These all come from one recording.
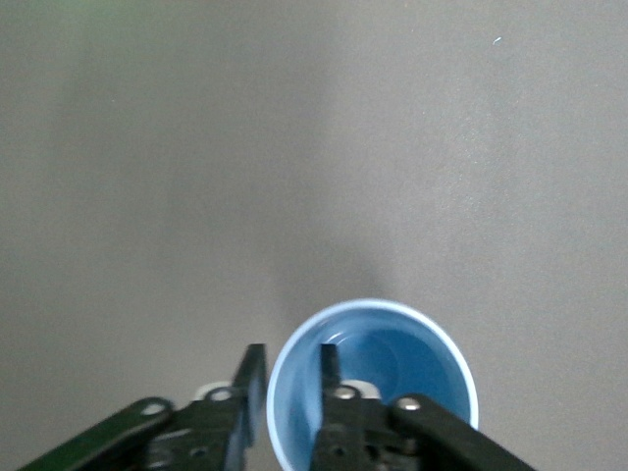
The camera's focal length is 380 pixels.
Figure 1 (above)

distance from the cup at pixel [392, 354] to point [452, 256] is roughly 84 millimetres
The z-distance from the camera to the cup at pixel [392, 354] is 220 millimetres.
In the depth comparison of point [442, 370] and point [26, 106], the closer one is point [442, 370].
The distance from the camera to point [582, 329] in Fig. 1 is 243 millimetres.
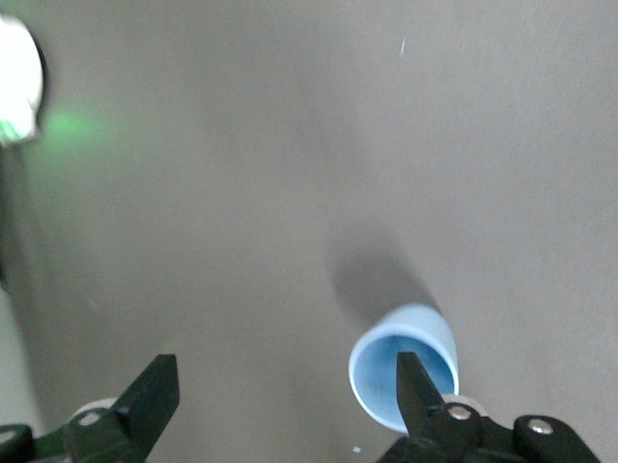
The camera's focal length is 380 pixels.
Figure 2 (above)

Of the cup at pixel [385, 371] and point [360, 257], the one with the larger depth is point [360, 257].
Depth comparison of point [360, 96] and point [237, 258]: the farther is point [237, 258].
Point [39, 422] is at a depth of 647 millimetres.
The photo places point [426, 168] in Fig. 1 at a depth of 276 millimetres.
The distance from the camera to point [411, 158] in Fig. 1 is 279 millimetres.
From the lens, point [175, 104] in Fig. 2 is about 460 millimetres away.
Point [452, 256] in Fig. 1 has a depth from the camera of 260 millimetres.
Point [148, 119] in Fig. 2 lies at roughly 479 millimetres from the camera.
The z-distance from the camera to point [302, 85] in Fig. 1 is 299 millimetres.
